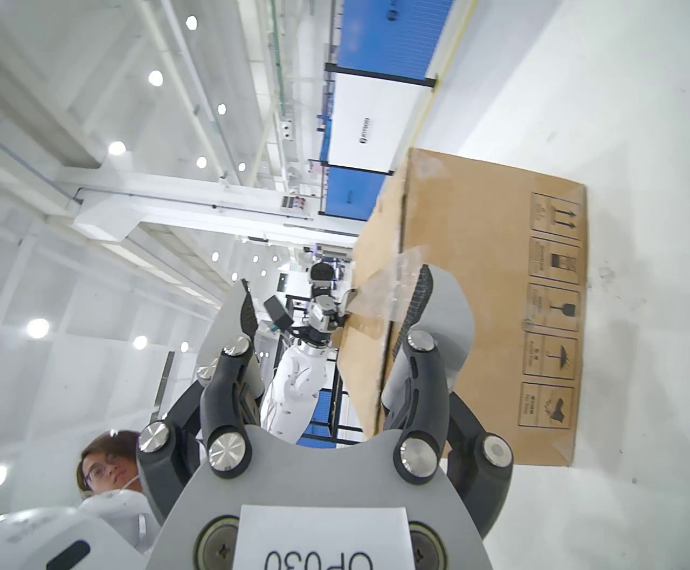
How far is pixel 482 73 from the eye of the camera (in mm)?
1493

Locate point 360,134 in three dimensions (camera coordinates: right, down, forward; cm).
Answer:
(36.4, -186.5, 328.4)

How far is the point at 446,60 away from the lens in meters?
2.066

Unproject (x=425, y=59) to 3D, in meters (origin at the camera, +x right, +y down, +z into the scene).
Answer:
(0.912, -2.123, 2.336)

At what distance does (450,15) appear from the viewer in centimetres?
202.3

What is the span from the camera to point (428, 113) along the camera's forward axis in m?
2.467

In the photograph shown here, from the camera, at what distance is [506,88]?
1242mm

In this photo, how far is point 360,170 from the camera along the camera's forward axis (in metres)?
3.893

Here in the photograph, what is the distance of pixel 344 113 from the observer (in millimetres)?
3041

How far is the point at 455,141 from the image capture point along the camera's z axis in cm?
178.7

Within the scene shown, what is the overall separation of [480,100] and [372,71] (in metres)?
1.551

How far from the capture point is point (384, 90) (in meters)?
2.692

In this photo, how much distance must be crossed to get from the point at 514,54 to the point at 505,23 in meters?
0.297

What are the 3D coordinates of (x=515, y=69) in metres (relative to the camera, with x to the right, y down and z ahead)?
(0.929, -1.052, 1.171)
